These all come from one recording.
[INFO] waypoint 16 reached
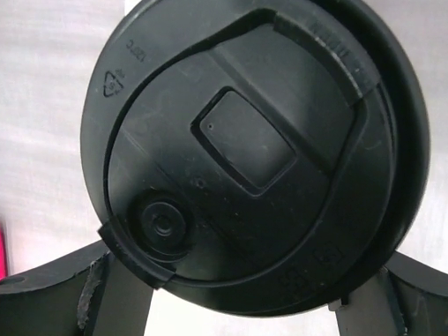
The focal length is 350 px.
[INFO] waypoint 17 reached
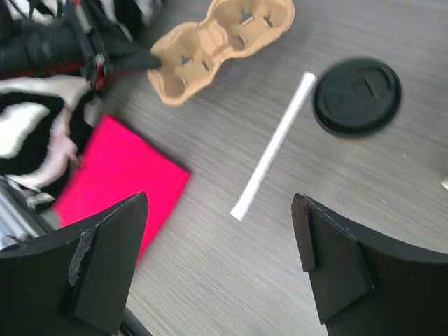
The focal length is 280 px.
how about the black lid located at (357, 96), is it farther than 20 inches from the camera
no
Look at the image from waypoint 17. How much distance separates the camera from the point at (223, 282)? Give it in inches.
16.3 inches
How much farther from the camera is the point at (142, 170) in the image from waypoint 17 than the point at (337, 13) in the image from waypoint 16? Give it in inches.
15.7 inches
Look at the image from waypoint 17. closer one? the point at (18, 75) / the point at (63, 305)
the point at (63, 305)
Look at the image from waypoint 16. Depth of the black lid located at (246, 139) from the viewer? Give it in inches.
2.8 inches
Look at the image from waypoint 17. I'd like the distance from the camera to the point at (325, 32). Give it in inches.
15.8 inches
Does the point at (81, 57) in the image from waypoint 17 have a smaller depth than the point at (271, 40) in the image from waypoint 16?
no
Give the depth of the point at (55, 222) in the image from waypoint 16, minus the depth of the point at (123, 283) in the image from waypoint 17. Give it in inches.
4.4 inches
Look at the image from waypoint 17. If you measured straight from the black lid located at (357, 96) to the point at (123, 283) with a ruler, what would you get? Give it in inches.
10.6 inches
